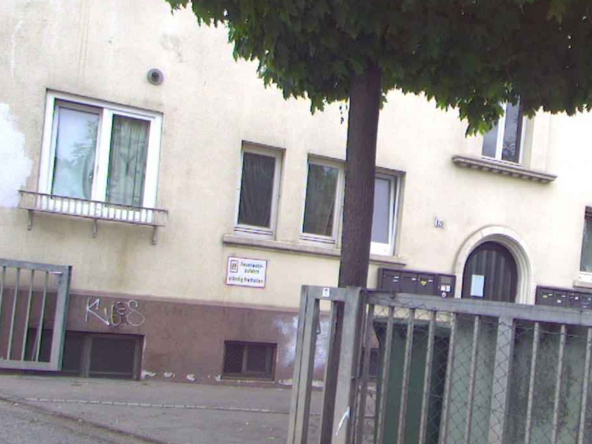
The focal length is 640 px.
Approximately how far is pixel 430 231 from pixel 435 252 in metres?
0.30

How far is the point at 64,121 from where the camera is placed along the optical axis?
7.97m

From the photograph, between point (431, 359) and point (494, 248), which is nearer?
point (431, 359)

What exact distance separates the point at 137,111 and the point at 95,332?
2.48m

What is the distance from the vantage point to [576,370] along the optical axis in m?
3.15

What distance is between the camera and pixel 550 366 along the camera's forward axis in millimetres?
3240

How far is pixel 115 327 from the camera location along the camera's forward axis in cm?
760

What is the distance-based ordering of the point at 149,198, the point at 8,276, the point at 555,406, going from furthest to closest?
the point at 149,198 → the point at 8,276 → the point at 555,406

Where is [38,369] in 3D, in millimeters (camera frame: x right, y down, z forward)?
(-2707, 1525, 7211)

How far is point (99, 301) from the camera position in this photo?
24.9 ft

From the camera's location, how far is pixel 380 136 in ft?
14.1

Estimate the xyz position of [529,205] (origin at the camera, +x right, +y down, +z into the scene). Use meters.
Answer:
(3.51, -0.27, 9.41)

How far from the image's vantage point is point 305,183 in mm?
8475

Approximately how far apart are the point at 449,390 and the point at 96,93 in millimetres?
5783

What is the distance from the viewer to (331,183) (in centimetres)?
922

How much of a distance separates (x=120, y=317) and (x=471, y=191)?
16.4 feet

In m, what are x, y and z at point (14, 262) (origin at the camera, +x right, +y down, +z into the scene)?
(-2.91, 0.44, 7.29)

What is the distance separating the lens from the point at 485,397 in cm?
341

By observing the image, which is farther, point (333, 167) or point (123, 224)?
point (333, 167)

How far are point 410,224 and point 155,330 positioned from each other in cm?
360

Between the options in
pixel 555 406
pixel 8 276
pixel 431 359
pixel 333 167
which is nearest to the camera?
pixel 555 406

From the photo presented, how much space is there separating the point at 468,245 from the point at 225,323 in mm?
3586

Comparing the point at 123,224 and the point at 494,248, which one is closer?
the point at 123,224
